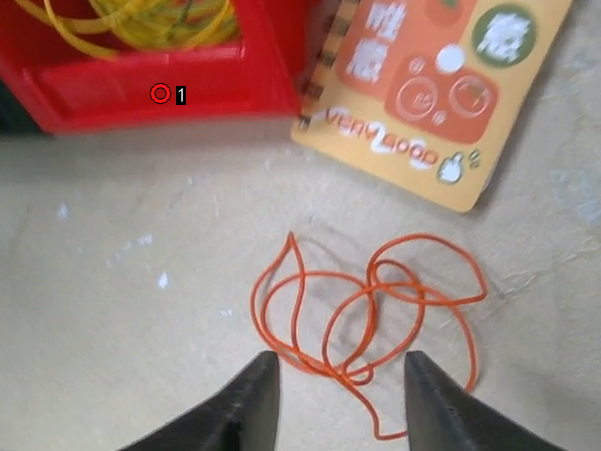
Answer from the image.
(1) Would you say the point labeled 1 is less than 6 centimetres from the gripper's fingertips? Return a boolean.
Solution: False
